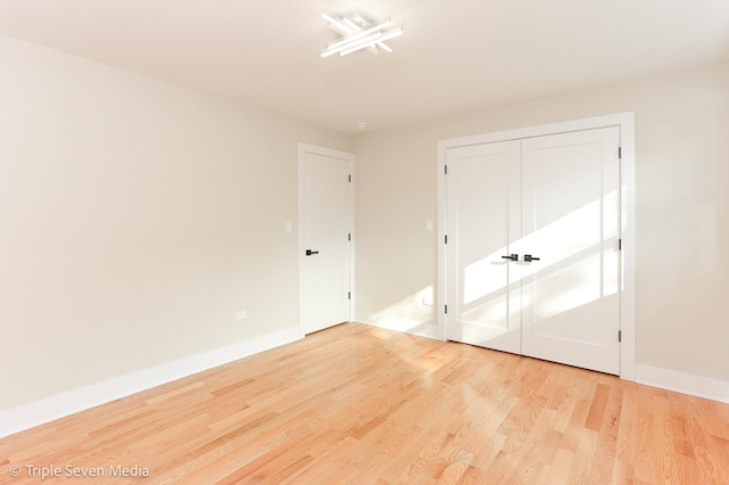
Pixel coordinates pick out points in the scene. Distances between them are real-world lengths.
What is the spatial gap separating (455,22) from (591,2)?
723mm

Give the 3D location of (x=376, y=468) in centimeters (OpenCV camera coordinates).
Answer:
(6, 121, 200)

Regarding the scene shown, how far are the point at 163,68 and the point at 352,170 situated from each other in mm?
2541

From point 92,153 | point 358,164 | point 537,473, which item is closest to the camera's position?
point 537,473

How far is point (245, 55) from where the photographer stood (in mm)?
2625

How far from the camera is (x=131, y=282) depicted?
9.54ft

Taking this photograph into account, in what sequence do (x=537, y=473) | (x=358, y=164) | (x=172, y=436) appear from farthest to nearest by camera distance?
(x=358, y=164) > (x=172, y=436) > (x=537, y=473)

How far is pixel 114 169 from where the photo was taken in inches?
111

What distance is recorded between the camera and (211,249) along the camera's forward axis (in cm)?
343

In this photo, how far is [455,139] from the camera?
13.3 ft

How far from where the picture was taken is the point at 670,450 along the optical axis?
2154 mm

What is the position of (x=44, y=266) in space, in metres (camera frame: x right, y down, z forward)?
(-2.16, 0.17, 2.51)

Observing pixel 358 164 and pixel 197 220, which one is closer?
pixel 197 220

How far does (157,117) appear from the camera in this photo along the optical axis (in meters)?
3.05

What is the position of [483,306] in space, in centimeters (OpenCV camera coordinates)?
(127, 68, 396)

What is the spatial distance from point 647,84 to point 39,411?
5.09 m

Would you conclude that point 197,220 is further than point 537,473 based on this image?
Yes

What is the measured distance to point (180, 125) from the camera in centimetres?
320

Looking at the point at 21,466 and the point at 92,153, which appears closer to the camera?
the point at 21,466

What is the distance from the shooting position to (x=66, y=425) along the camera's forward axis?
2.45m

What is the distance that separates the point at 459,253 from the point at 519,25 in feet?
7.64

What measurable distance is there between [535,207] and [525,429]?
2033 millimetres

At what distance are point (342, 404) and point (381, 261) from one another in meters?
2.28
